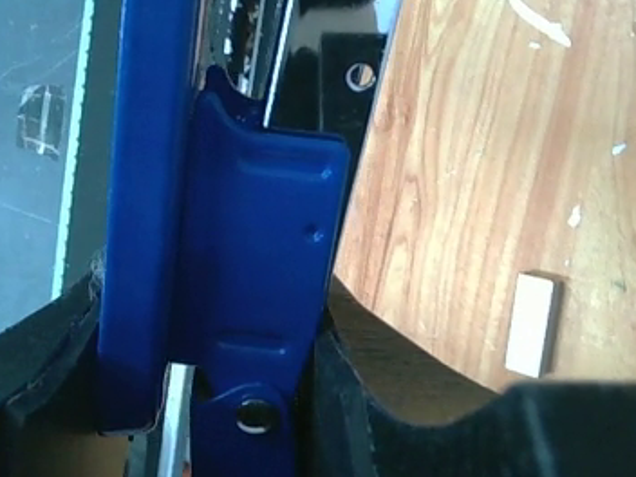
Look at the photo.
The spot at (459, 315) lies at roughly 27 cm from the camera.
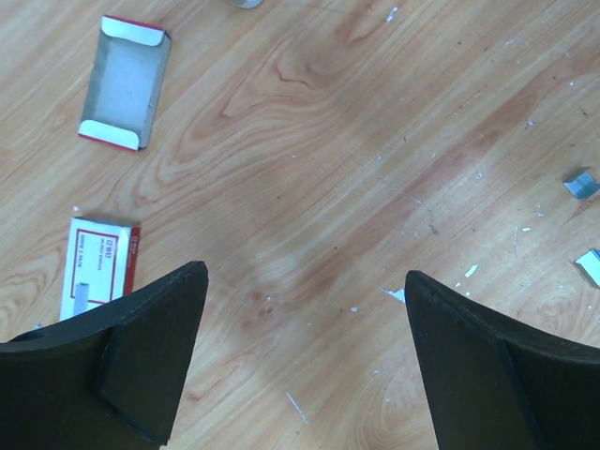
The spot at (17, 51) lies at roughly 23 cm from the camera.
